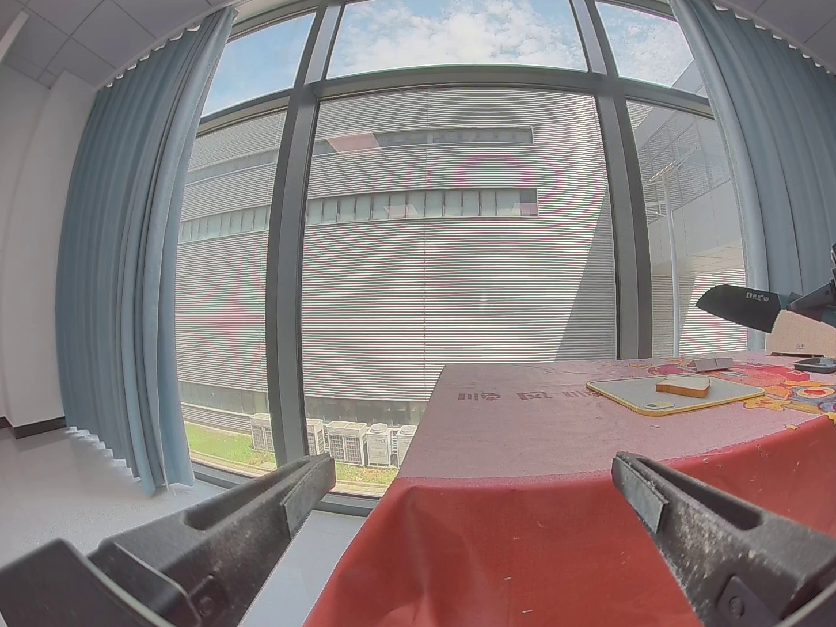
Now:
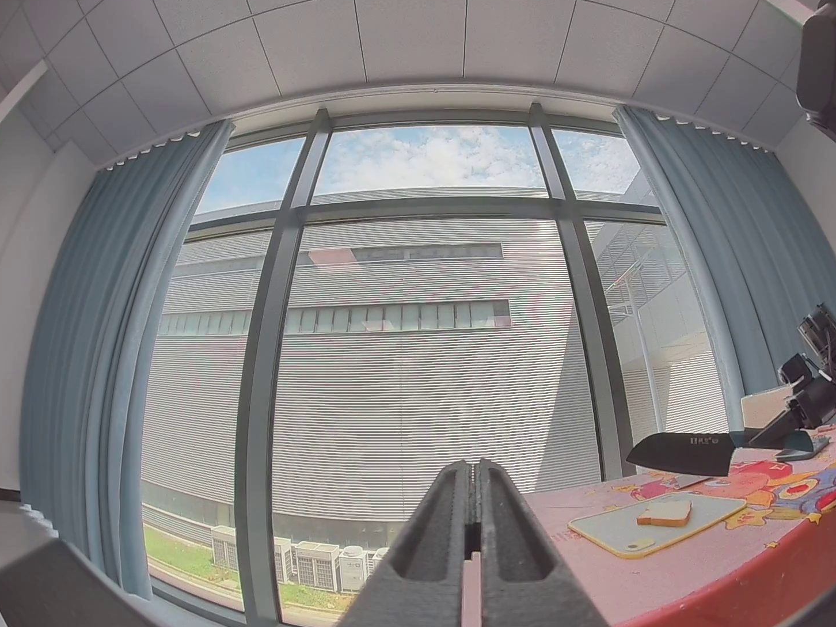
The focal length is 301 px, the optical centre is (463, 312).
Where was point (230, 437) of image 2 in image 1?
[260, 329]
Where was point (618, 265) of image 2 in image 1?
[657, 162]
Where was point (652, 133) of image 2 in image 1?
[707, 21]
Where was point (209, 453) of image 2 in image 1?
[241, 347]
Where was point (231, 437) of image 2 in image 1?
[261, 329]
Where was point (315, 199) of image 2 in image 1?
[330, 84]
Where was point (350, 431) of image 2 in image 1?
[375, 315]
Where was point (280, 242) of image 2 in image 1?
[295, 122]
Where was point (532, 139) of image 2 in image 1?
[572, 11]
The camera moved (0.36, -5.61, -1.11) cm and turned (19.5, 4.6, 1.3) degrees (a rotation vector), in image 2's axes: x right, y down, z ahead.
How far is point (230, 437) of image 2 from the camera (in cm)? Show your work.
Same point in image 1: (260, 329)
Lens distortion: too large to triangulate
Depth by eye ≈ 101.9 cm
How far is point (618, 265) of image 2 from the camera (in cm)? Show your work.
Same point in image 1: (657, 162)
Lens distortion: too large to triangulate
Depth by eye ≈ 143.9 cm
